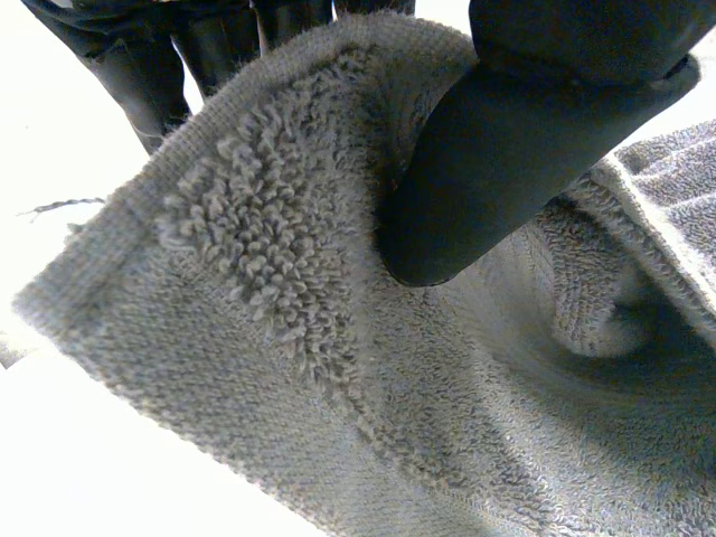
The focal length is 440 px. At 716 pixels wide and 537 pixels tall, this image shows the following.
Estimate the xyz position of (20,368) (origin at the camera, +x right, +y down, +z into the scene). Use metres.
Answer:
(-0.427, 0.122, 0.549)

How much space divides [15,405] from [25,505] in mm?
174

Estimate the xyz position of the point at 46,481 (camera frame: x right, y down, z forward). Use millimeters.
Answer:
(-249, 167, 346)

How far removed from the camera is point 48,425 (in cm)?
41.0

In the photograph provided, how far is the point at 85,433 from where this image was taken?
0.386 m

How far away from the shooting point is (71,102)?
1.780 ft

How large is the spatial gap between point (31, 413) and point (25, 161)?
312 mm

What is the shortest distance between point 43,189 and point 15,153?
0.162 ft

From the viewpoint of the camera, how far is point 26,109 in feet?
1.737

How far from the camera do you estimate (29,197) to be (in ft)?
1.818

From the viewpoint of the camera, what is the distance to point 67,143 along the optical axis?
55.3 cm

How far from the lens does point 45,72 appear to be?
526mm

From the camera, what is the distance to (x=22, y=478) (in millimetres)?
354

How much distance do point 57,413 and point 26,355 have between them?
0.233 metres

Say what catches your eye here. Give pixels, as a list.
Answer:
- towel (335, 369)
